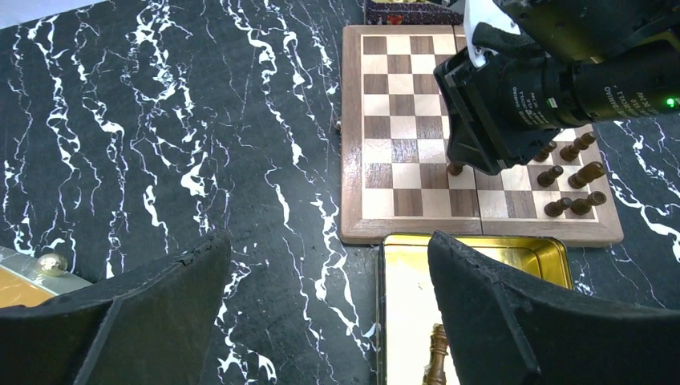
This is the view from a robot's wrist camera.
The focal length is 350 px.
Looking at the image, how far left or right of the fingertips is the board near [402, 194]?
The side-to-side move that centers the gripper on the board is 3.0 inches to the right.
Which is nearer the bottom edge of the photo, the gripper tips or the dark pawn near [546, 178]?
The gripper tips are closer to the bottom edge than the dark pawn near [546, 178].
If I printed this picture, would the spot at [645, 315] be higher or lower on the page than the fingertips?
The spot at [645, 315] is lower in the picture.
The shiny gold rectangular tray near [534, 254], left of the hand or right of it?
Relative to the gripper, the shiny gold rectangular tray near [534, 254] is on the right.
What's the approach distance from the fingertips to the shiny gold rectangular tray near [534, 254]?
The axial distance from the jaws to the shiny gold rectangular tray near [534, 254] is 3.8 inches.
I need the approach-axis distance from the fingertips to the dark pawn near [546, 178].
The axial distance from the jaws to the dark pawn near [546, 178] is 6.4 inches.
